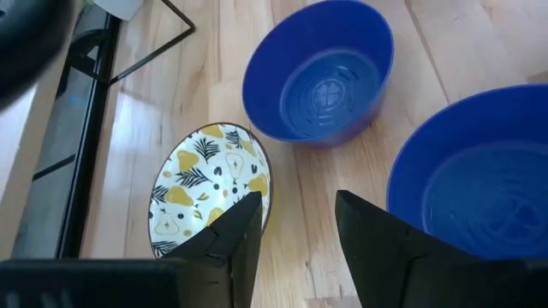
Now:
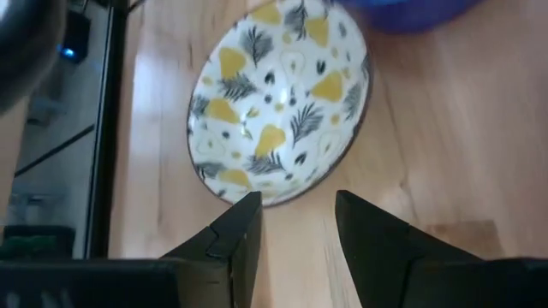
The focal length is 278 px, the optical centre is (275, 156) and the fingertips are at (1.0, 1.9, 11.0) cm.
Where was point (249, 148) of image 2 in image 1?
[199, 226]
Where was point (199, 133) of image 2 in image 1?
[158, 216]
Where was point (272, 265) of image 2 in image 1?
out of view
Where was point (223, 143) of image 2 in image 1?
[177, 223]
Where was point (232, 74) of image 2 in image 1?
[188, 168]
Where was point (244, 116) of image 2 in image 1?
[197, 200]
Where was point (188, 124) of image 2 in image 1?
[150, 208]
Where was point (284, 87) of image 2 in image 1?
[229, 179]
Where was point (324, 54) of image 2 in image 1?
[255, 160]
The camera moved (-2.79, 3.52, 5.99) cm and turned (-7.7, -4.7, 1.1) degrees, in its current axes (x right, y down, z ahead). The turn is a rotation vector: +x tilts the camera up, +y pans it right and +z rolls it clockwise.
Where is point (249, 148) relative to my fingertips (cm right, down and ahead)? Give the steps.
Same point in image 1: (199, 226)
Lens distortion: small
Without the rotation = (199, 226) rotated by (7.7, 4.7, -1.1) degrees = (226, 188)
Parallax in y = 188 − 148 = 40 px
Pixels from centre = 188 − 156 = 32 px
Depth = (focal length × move down − pixels from centre × move ahead) ÷ parallax = (278 × 3.52 − 32 × 5.99) ÷ 40 = (978.56 − 191.68) ÷ 40 = 786.88 ÷ 40 = 19.7 cm
Right of the camera = (x − centre x) × depth ÷ focal length = (249 − 275) × 19.7 ÷ 278 = -1.8 cm
Down from the camera = (y − centre y) × depth ÷ focal length = (148 − 156) × 19.7 ÷ 278 = -0.6 cm
From the fingertips = (right, down, depth) − fingertips = (-1.8, -0.6, 19.7) − (1.0, 1.9, 11.0) = (-2.8, -2.5, 8.7) cm
Between the fingers? no
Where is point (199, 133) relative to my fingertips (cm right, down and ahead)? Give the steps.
Same point in image 1: (158, 216)
Lens distortion: small
Without the rotation = (158, 216) rotated by (7.7, 4.7, -1.1) degrees = (187, 178)
Parallax in y = 178 − 133 = 45 px
Pixels from centre = 178 − 156 = 22 px
Depth = (focal length × move down − pixels from centre × move ahead) ÷ parallax = (278 × 3.52 − 22 × 5.99) ÷ 45 = (978.56 − 131.78) ÷ 45 = 846.78 ÷ 45 = 18.8 cm
Right of the camera = (x − centre x) × depth ÷ focal length = (199 − 275) × 18.8 ÷ 278 = -5.1 cm
Down from the camera = (y − centre y) × depth ÷ focal length = (133 − 156) × 18.8 ÷ 278 = -1.6 cm
From the fingertips = (right, down, depth) − fingertips = (-5.1, -1.6, 18.8) − (1.0, 1.9, 11.0) = (-6.1, -3.5, 7.8) cm
Between the fingers? no
